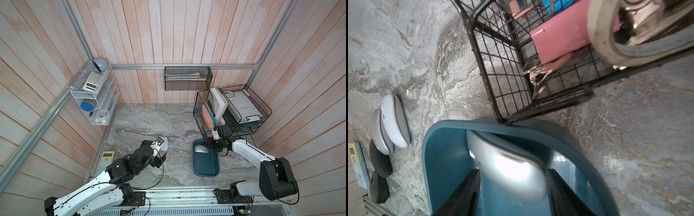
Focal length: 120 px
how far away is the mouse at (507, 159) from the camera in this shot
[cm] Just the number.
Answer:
10
